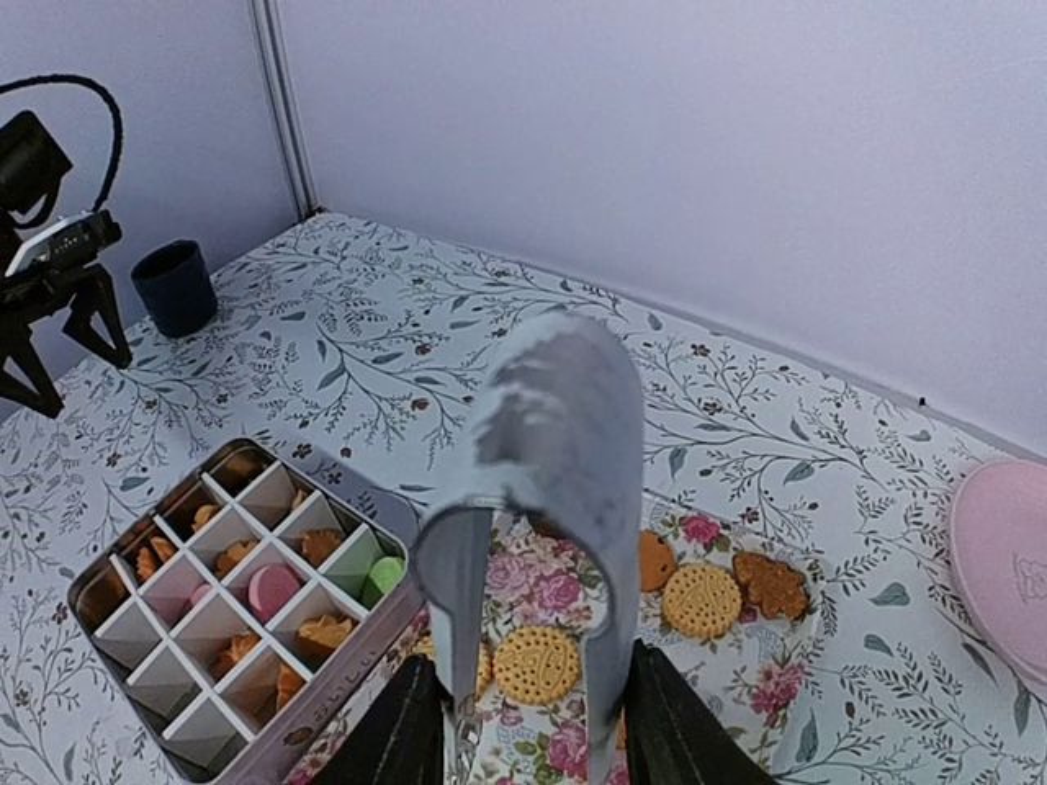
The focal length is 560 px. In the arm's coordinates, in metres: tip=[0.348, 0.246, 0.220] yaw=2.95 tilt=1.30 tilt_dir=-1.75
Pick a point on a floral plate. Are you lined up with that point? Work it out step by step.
Floral plate: at (746, 674)
Going straight down, the gripper lands: below the picture
Gap right in the picture ~ 0.111 m
Gap up in the picture ~ 0.062 m
Picture right, in the arm's axes = (cos(yaw), sin(yaw)) = (cos(2.95), sin(2.95)) = (-0.982, 0.190)
Picture up, in the arm's axes = (-sin(yaw), cos(yaw)) = (-0.190, -0.982)
Move = gap right * picture right + gap up * picture up = 0.111 * (-0.982, 0.190) + 0.062 * (-0.190, -0.982) = (-0.121, -0.040) m
Target = tip + move = (0.348, 0.246) + (-0.121, -0.040) = (0.227, 0.206) m
Length of the move = sqrt((-0.121)**2 + (-0.040)**2) = 0.127 m
Lined up (within 0.02 m)? 0.127 >= 0.02, so no
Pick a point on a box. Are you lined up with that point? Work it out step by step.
Box: at (213, 715)
Going straight down, the gripper lands: below the picture
Gap right in the picture ~ -0.180 m
Gap up in the picture ~ 0.025 m
Picture right, in the arm's axes = (cos(yaw), sin(yaw)) = (cos(2.95), sin(2.95)) = (-0.982, 0.190)
Picture up, in the arm's axes = (-sin(yaw), cos(yaw)) = (-0.190, -0.982)
Move = gap right * picture right + gap up * picture up = -0.180 * (-0.982, 0.190) + 0.025 * (-0.190, -0.982) = (0.172, -0.059) m
Target = tip + move = (0.348, 0.246) + (0.172, -0.059) = (0.520, 0.187) m
Length of the move = sqrt(0.172**2 + (-0.059)**2) = 0.182 m
Lined up (within 0.02 m)? 0.182 >= 0.02, so no
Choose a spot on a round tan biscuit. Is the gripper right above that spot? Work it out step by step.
Round tan biscuit: at (704, 597)
Going straight down, the gripper lands: below the picture
Gap right in the picture ~ 0.092 m
Gap up in the picture ~ 0.110 m
Picture right, in the arm's axes = (cos(yaw), sin(yaw)) = (cos(2.95), sin(2.95)) = (-0.982, 0.190)
Picture up, in the arm's axes = (-sin(yaw), cos(yaw)) = (-0.190, -0.982)
Move = gap right * picture right + gap up * picture up = 0.092 * (-0.982, 0.190) + 0.110 * (-0.190, -0.982) = (-0.111, -0.091) m
Target = tip + move = (0.348, 0.246) + (-0.111, -0.091) = (0.237, 0.155) m
Length of the move = sqrt((-0.111)**2 + (-0.091)**2) = 0.144 m
Lined up (within 0.02 m)? 0.144 >= 0.02, so no
